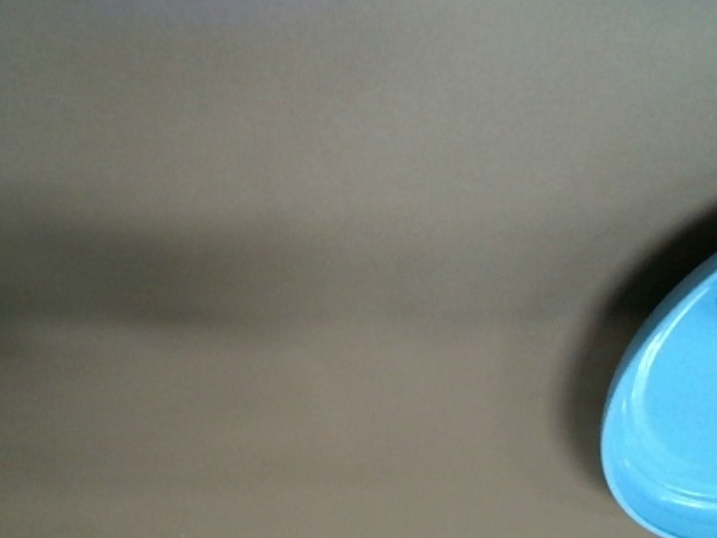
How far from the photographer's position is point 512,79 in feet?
0.749

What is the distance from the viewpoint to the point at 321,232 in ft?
0.816

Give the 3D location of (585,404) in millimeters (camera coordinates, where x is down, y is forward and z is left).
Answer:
(61, 303, -101)

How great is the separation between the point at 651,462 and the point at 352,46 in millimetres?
230

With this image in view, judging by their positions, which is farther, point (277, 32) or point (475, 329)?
point (475, 329)

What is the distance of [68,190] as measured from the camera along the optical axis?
0.757 ft

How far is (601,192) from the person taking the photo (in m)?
0.252

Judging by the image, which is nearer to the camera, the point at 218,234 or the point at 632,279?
the point at 218,234

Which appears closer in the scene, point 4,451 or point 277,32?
point 277,32

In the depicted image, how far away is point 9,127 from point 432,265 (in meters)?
0.155

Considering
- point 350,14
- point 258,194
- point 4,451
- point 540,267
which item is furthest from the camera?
point 4,451

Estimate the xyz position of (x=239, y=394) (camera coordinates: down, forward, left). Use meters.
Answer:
(0.054, 0.282, 0.051)

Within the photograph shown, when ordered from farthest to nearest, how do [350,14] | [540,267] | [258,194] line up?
[540,267] → [258,194] → [350,14]

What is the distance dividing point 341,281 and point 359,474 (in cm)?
10.7

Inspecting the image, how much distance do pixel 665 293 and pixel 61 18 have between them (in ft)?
0.790

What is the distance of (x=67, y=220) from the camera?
0.236 metres

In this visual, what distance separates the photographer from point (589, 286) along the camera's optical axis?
27.1cm

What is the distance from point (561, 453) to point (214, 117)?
219 mm

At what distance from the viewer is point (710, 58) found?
0.231 m

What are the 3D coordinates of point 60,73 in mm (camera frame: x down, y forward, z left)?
(-61, 212, 94)

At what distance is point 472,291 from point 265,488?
13.7cm

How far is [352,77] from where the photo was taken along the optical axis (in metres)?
0.223

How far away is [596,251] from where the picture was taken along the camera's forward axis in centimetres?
26.4
